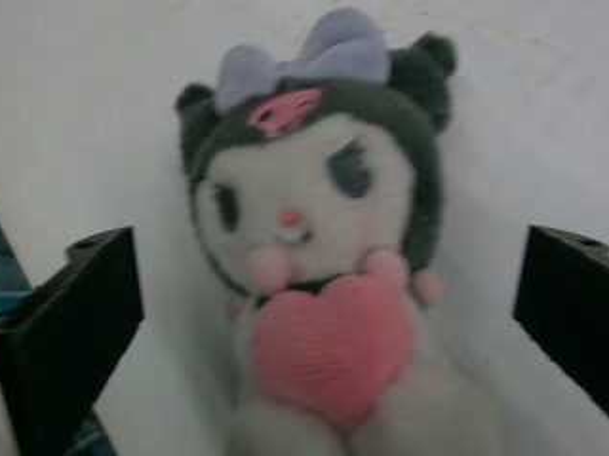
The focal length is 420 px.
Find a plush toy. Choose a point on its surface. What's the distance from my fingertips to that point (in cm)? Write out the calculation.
Where the fingertips would meet: pixel (315, 251), depth ≈ 11.2 cm
Plush toy: pixel (313, 166), depth ≈ 9.4 cm
Ahead = object depth − fingertip depth = 9.4 − 11.2 = -1.8 cm
Right of the fingertips ≈ -0.2 cm
Down from the fingertips ≈ -2.0 cm
Straight-line distance = √(ahead² + right² + down²) = √((-1.8)² + (-0.2)² + (-2.0)²) = 2.7 cm
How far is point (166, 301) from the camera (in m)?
0.14
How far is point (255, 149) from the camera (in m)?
0.10
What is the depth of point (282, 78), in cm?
11.2
